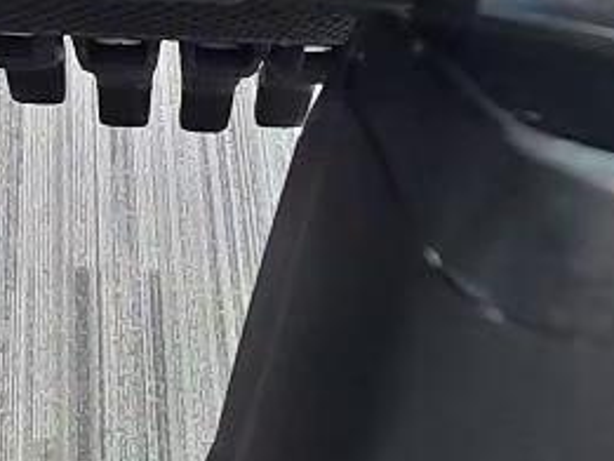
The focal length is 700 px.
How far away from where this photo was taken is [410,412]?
0.05m

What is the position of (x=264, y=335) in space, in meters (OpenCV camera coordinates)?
(-0.004, 0.011, 0.072)

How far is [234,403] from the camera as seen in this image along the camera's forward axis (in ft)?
0.27

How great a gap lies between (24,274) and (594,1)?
2.084 feet

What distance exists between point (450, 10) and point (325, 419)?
0.114 feet

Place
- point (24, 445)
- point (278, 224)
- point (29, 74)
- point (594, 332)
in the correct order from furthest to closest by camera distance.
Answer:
point (24, 445) > point (29, 74) > point (278, 224) > point (594, 332)

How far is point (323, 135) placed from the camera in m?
0.07

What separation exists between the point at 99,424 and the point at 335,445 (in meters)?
0.63

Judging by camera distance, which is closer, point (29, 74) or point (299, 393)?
point (299, 393)

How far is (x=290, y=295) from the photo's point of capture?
6.5cm

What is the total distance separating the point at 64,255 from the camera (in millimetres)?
650

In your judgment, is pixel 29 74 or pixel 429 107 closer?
pixel 429 107

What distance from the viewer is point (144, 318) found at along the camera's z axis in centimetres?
68.5

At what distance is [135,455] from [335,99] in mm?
637

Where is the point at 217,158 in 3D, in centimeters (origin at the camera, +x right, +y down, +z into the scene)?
(-10.2, -8.1, 79.2)

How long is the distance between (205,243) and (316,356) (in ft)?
2.29

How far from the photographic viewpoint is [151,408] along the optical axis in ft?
2.19

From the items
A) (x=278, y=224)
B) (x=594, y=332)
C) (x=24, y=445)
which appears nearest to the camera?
(x=594, y=332)

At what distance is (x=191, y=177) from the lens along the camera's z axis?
0.76 metres

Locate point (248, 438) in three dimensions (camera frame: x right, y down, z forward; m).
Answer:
(-0.006, 0.020, 0.069)

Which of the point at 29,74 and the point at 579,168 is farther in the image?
the point at 29,74

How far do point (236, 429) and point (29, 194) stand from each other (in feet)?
2.05

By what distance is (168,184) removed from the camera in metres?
0.74
